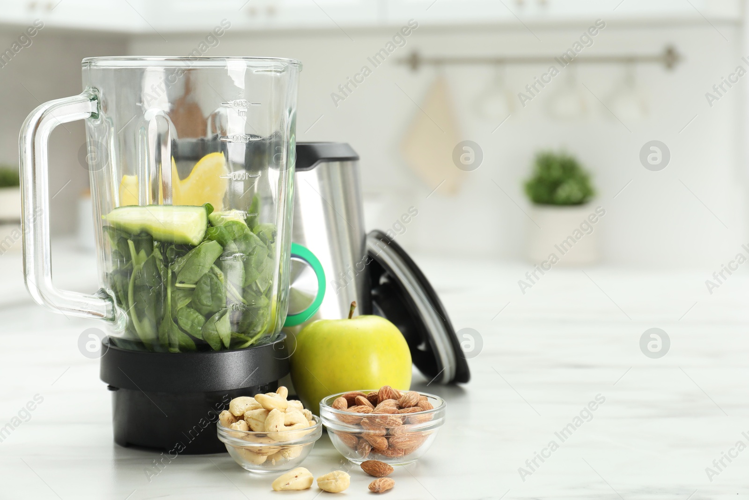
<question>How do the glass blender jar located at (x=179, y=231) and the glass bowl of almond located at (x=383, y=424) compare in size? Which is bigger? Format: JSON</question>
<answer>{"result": "glass blender jar"}</answer>
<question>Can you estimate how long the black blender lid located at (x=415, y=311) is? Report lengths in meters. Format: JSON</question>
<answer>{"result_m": 0.129}</answer>
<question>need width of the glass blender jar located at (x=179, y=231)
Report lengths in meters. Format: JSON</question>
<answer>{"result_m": 0.161}</answer>
